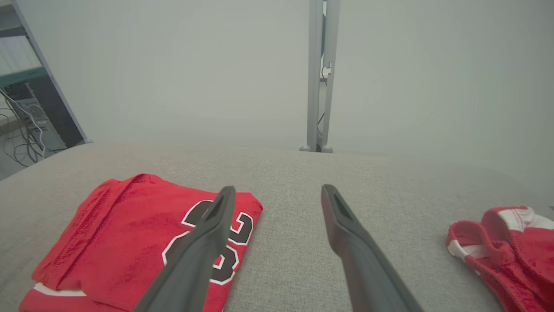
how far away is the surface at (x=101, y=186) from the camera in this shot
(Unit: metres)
0.276 m
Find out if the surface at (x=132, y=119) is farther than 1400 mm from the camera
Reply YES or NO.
NO
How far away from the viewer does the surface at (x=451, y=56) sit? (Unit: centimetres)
52.5 cm
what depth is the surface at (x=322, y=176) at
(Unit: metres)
0.361 m
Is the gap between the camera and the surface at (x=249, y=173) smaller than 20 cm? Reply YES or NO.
NO
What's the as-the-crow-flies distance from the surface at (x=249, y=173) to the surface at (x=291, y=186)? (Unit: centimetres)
8.3 cm
